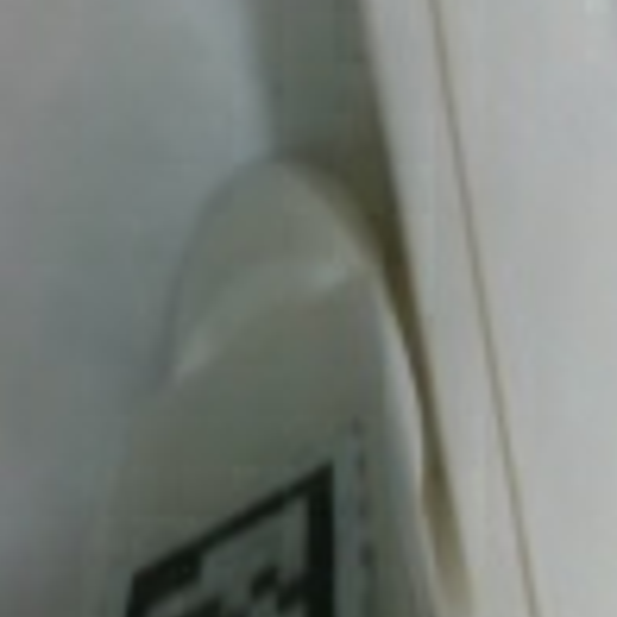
### Can you tell me which is farther away, point (x=59, y=236) or point (x=299, y=487)?
Options: point (x=59, y=236) | point (x=299, y=487)
point (x=59, y=236)

### Point (x=576, y=563) is how far from point (x=513, y=15)?
Options: 5.3 in | 3.0 in | 1.0 in | 1.7 in
1.7 in

### Find the depth of point (x=437, y=47).
Options: 1.3 in | 0.7 in | 4.8 in | 2.5 in
4.8 in

### Quick sanity check: point (x=443, y=563) more than 2 in out from the camera?
Options: No | Yes
Yes

### Let me know the depth of point (x=513, y=15).
Options: 4.8 in | 2.2 in
4.8 in

### Say the depth of point (x=576, y=563).
Options: 7.9 in | 11.9 in | 17.8 in | 5.3 in
5.3 in

### I need to know if point (x=53, y=355) is closer than 4 in to the camera.
Options: Yes | No
No

